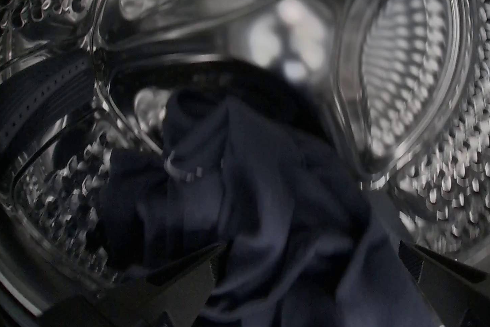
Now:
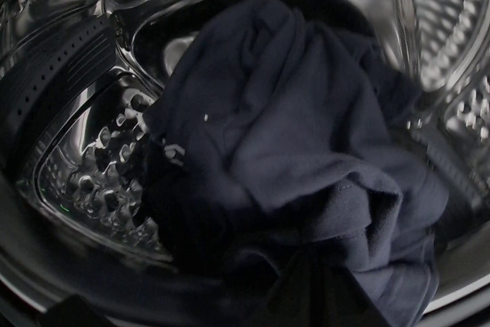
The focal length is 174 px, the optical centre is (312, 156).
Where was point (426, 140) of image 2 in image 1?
[373, 204]
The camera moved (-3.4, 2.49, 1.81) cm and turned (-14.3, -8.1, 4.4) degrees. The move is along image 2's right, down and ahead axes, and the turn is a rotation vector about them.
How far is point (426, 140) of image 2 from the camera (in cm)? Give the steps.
Match in image 1: (373, 204)
Lens distortion: too large to triangulate
Estimated depth ≈ 20.1 cm
